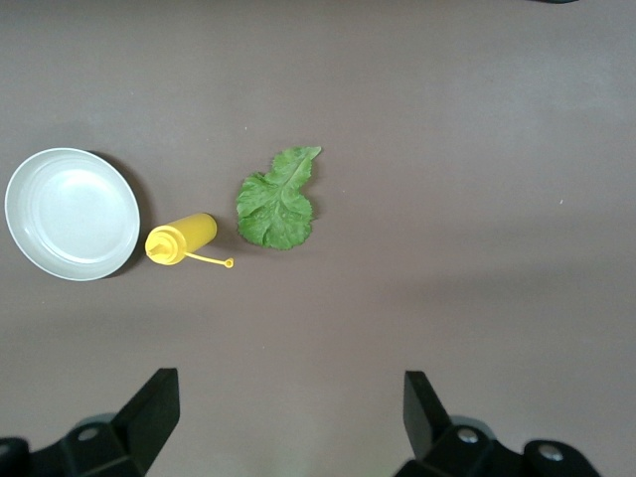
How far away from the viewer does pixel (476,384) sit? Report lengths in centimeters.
63.4
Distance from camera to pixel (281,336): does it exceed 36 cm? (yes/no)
Yes
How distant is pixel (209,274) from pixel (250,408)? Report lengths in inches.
9.6
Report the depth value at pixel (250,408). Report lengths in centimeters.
65.1
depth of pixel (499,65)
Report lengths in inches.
21.1
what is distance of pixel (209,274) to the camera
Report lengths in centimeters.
60.5
